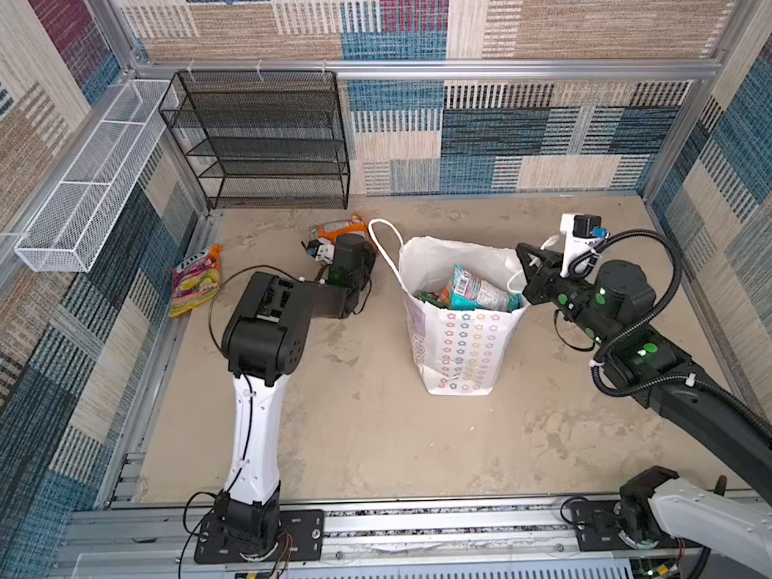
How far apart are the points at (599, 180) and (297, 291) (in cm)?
95.9
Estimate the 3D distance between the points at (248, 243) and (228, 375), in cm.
59.0
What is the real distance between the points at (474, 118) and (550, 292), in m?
0.568
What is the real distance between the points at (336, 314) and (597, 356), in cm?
42.7
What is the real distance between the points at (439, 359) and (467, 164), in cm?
58.0
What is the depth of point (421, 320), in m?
0.748
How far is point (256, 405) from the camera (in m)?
0.608
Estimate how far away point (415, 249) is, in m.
0.836
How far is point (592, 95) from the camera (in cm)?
106.9
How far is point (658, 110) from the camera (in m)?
1.103
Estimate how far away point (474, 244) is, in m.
0.804
